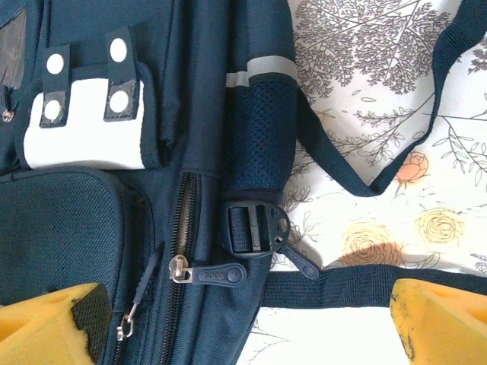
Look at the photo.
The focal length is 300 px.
Operator: Does the bag at x=154, y=115 come before or after the image centre in a left-to-right scan?
[A] before [B] after
Robot: A
Operator: If the image were rotated a full 360 degrees, which side would the bag at x=154, y=115 be on, left or right?
[A] right [B] left
Robot: B
